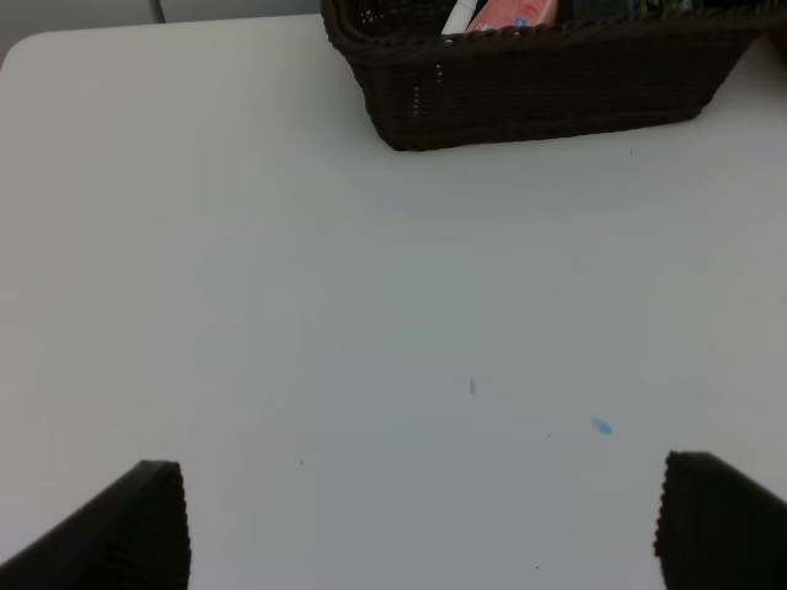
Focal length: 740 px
How far are you from the dark brown basket @ (540, 91)? Measure from the fingertips. Measure in cm. Roughly is fine. Number only.
Answer:
42
